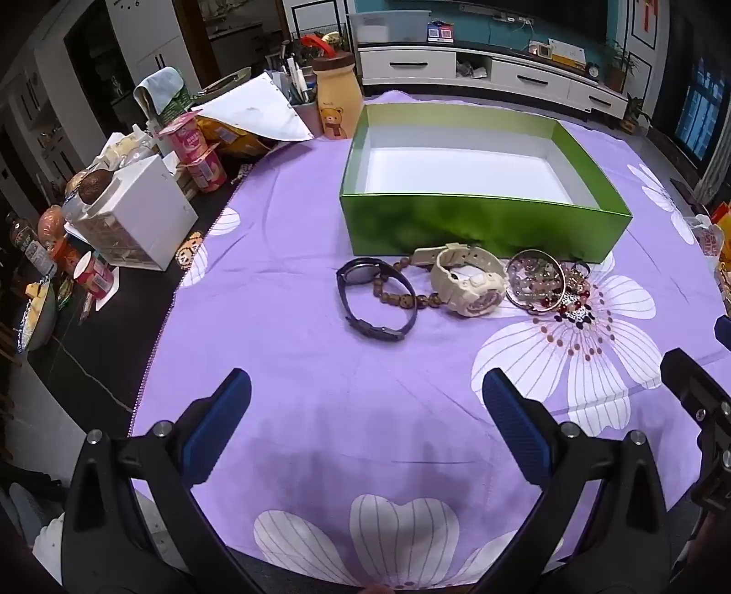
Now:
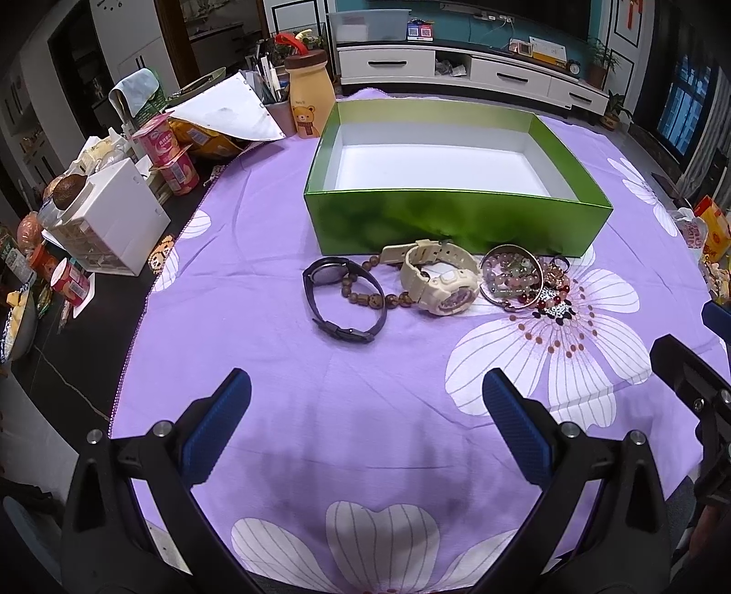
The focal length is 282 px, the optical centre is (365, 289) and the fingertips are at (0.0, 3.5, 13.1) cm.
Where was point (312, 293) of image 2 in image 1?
[344, 292]
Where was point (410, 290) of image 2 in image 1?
[440, 291]
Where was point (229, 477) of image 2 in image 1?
[254, 470]
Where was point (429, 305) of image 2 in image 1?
[458, 306]
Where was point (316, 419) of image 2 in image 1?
[345, 414]
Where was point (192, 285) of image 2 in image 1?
[222, 281]
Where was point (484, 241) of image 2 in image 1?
[510, 245]
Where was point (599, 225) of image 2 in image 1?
[619, 232]
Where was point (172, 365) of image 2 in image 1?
[200, 359]
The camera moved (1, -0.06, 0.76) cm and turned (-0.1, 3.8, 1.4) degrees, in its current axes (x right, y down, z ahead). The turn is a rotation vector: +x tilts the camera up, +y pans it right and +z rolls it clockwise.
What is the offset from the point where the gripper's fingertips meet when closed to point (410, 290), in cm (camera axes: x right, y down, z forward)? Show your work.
In image 1: (440, 291)
Lens distortion: too large to triangulate
Estimated depth ~ 20.8 cm
Right of the camera = (x - centre x) * depth / focal length = (410 - 365) * 20.8 / 282 = 3.3 cm
Down from the camera = (y - centre y) * depth / focal length = (290 - 289) * 20.8 / 282 = 0.1 cm
From the fingertips = (right, down, depth) - fingertips = (3.3, 0.1, 20.8) - (0.0, 3.5, 13.1) = (3.3, -3.4, 7.7) cm
Between the fingers? no
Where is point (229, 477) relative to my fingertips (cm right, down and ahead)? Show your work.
In image 1: (254, 470)
Lens distortion: too large to triangulate
Estimated depth ~ 15.6 cm
Right of the camera ~ -10.1 cm
Down from the camera ~ 13.9 cm
From the fingertips = (right, down, depth) - fingertips = (-10.1, 13.9, 15.6) - (0.0, 3.5, 13.1) = (-10.1, 10.4, 2.5) cm
Between the fingers? no
